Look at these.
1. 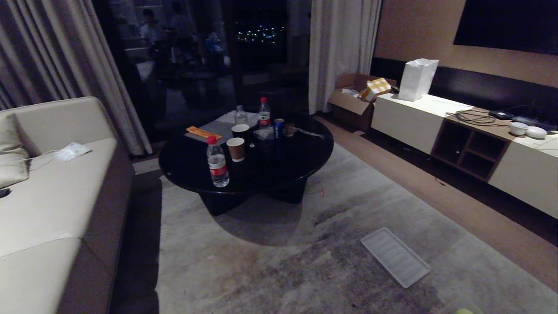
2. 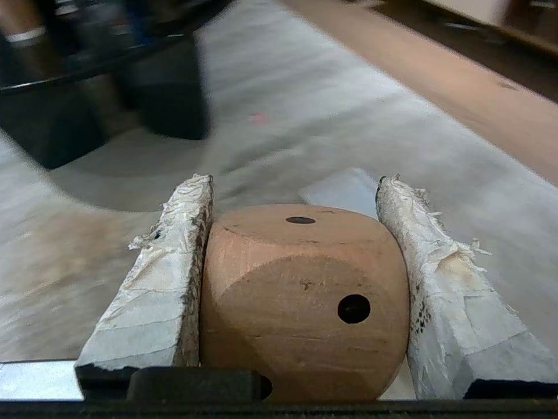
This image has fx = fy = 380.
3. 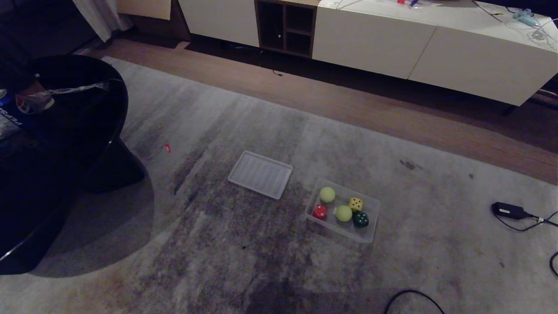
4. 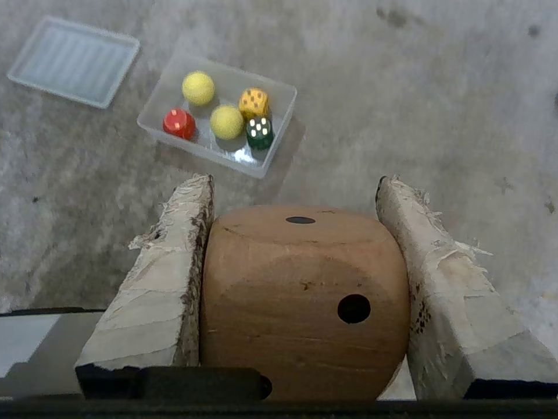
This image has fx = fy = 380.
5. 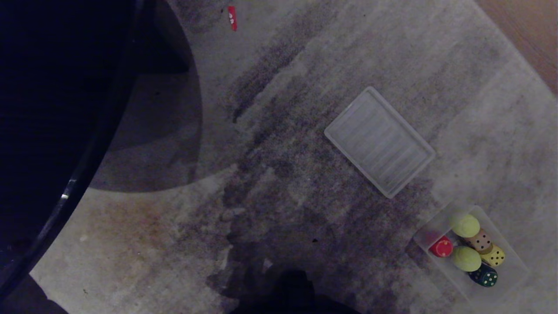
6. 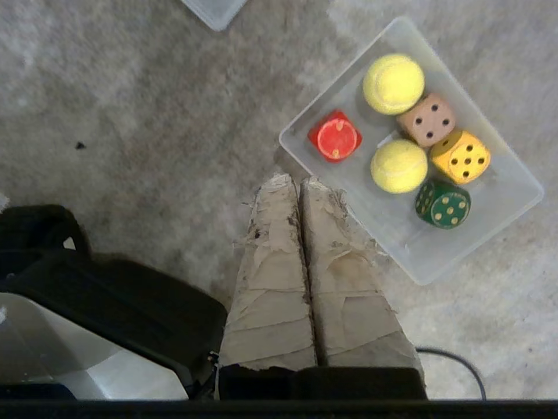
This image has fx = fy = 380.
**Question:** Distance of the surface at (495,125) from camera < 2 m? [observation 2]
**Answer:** Yes.

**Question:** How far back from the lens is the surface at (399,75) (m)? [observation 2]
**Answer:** 1.390 m.

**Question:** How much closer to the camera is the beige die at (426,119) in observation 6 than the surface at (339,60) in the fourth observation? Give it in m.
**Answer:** 0.380 m.

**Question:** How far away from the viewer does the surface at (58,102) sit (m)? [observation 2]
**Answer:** 1.067 m.

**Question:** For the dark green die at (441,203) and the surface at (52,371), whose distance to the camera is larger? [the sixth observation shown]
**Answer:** The dark green die at (441,203).

